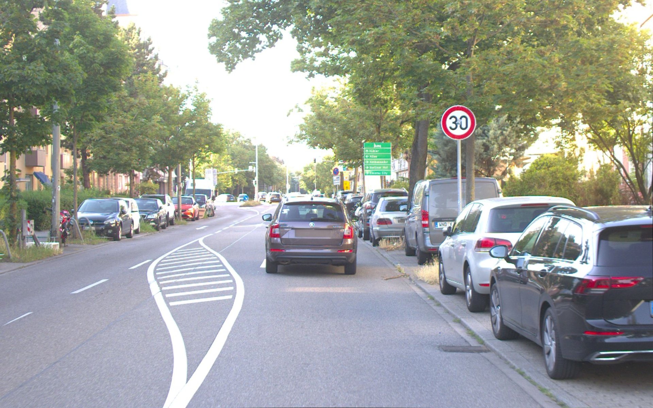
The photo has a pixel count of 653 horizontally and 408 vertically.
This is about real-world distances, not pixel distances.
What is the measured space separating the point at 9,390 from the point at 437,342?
5.16 meters

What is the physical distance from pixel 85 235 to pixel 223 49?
10.3 metres

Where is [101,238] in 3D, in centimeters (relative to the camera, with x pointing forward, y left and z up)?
(3734, 715, -123)

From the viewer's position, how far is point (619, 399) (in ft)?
29.1

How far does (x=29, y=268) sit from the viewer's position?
83.5ft

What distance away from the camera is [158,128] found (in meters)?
49.6

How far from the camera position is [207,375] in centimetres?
983

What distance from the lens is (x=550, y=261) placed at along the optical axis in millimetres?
10624

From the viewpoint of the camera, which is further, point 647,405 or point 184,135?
point 184,135

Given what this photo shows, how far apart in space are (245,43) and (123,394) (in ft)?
69.5

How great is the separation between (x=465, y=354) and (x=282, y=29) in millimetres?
19950

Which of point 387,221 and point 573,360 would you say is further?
point 387,221

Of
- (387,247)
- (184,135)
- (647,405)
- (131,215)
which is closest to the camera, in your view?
(647,405)

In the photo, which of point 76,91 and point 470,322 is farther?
point 76,91

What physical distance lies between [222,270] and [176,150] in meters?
39.6

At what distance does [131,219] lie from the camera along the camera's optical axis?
1586 inches

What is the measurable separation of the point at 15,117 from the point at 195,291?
1337 cm

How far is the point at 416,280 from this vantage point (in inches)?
826

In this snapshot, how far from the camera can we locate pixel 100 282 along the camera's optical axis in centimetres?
2039

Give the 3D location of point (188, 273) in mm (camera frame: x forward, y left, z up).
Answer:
(21515, 2508, -1355)

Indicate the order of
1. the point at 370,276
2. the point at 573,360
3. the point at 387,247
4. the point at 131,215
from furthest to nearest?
the point at 131,215 → the point at 387,247 → the point at 370,276 → the point at 573,360

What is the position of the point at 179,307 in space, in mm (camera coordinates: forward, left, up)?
(15249, 1891, -1400)

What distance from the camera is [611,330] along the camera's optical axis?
911 cm
